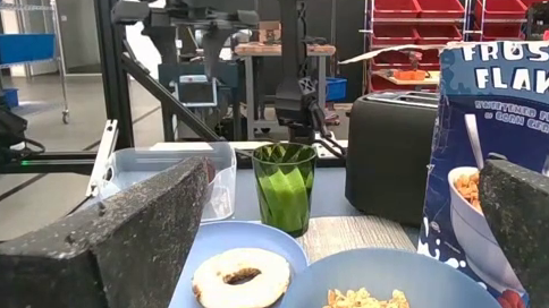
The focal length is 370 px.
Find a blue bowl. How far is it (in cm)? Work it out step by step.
Pixel: (377, 270)
Edge pixels: (294, 279), (471, 279)
Size in pixels = 471 - 294 = 177 px
Physical size ~ 15.3 cm
Distance from the camera = focal length * physical size / size in pixels = 370 * 15.3 / 177 = 32.0 cm
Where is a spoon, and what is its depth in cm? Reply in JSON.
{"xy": [470, 118], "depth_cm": 33.2}
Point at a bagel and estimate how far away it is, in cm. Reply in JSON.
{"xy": [238, 264], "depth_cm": 38.7}
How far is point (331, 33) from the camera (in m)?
4.029
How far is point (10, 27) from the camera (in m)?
3.808
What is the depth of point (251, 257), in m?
0.398
